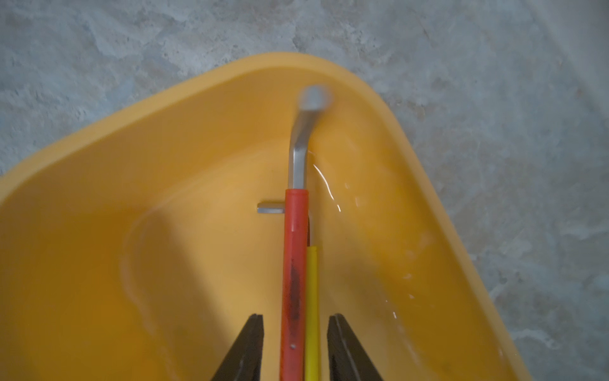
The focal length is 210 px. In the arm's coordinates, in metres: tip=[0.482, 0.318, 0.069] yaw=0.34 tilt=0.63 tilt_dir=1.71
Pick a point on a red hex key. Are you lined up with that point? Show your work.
Red hex key: at (295, 246)
Where the gripper would land if lowered straight down: (292, 305)
Gap right in the image ≈ 0.002 m
Gap up in the image ≈ 0.029 m
Image right, in the arm's axes = (cos(yaw), sin(yaw)) = (cos(0.34), sin(0.34)) = (0.943, 0.333)
Image up, in the arm's axes = (-sin(yaw), cos(yaw)) = (-0.333, 0.943)
Move = gap right × image right + gap up × image up = 0.002 × (0.943, 0.333) + 0.029 × (-0.333, 0.943) = (-0.008, 0.028) m
Goal = tip + move = (0.482, 0.318) + (-0.008, 0.028) = (0.474, 0.346) m
Length of the move = √((-0.008)² + 0.028²) = 0.029 m
Lined up (within 0.02 m)? 0.029 ≥ 0.02, so no
